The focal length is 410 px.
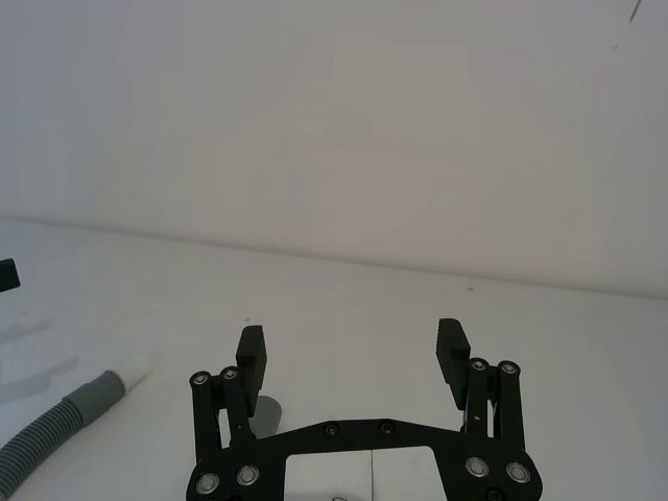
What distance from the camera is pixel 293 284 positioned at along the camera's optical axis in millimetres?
555

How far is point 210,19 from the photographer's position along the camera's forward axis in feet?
1.692

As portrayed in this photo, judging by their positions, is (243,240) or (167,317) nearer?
(167,317)

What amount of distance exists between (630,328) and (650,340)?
0.99 inches

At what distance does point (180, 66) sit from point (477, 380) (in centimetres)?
56.8

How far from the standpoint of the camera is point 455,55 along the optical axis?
1.623 feet

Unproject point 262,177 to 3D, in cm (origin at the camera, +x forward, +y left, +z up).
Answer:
(60.9, 10.9, 10.8)

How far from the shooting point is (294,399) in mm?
378

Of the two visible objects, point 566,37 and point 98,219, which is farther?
point 98,219

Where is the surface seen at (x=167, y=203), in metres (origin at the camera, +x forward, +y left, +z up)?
(0.655, 0.270, 0.076)

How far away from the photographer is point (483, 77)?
1.649 feet

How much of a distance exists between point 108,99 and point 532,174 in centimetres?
60.9

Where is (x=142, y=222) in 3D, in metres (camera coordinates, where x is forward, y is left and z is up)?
(0.679, 0.322, 0.046)

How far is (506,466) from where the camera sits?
0.343ft

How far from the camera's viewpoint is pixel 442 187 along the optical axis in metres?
0.575

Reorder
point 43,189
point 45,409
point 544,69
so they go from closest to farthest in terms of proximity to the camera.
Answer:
point 45,409
point 544,69
point 43,189

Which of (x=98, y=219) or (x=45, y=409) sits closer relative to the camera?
(x=45, y=409)

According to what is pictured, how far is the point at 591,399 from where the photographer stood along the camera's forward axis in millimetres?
417

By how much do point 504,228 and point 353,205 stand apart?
221 millimetres

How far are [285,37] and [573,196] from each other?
437 millimetres

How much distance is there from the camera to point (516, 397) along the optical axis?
13.3cm

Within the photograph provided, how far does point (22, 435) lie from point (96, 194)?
0.461m

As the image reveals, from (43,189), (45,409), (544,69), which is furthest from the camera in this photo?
(43,189)
